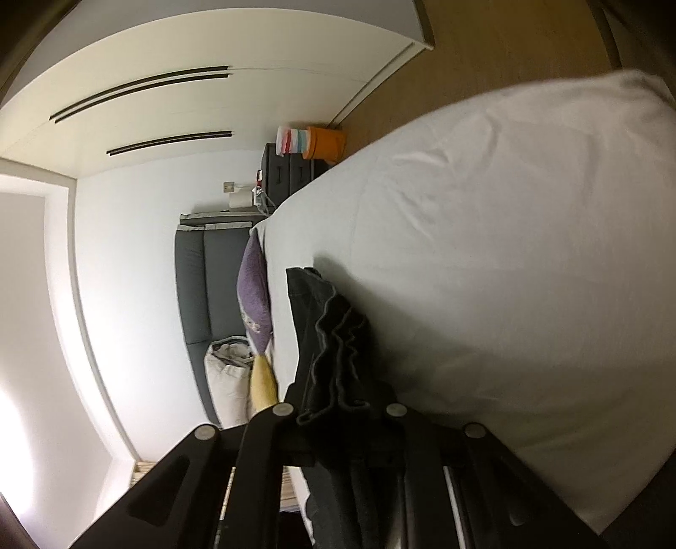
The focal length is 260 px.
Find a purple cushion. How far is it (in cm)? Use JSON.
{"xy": [252, 281], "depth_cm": 94.9}
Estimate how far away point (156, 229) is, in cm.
179.1
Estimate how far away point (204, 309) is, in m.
1.934
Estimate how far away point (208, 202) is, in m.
1.917
